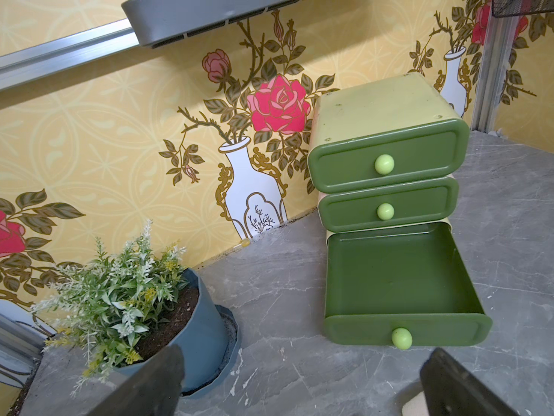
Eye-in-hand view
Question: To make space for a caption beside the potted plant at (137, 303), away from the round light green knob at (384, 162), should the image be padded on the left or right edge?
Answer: Left.

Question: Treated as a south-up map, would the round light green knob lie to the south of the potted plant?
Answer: Yes.

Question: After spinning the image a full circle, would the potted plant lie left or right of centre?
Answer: Left.

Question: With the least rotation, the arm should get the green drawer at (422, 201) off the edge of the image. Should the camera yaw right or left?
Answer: Left.

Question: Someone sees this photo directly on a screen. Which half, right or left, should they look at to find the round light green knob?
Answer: Right.

